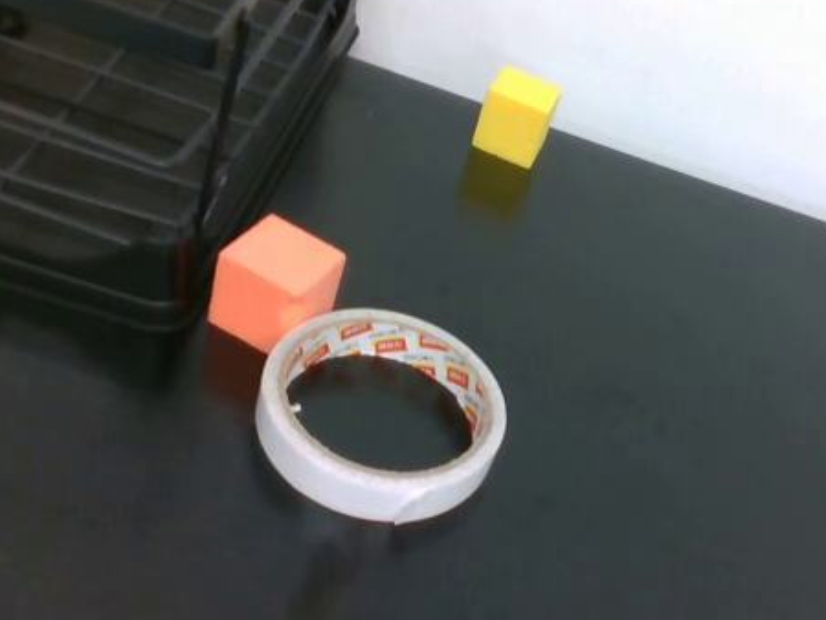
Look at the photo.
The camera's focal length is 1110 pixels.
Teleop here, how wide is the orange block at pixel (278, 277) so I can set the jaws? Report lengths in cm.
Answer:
4.8 cm, roughly.
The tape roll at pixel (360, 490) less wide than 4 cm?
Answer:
No.
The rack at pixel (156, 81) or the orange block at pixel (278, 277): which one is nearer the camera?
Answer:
The orange block, I think.
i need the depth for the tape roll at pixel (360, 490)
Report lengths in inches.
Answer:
It's roughly 15.7 in from the lens.
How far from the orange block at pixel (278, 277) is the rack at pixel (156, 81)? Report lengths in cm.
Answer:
Around 17.9 cm, point to point.
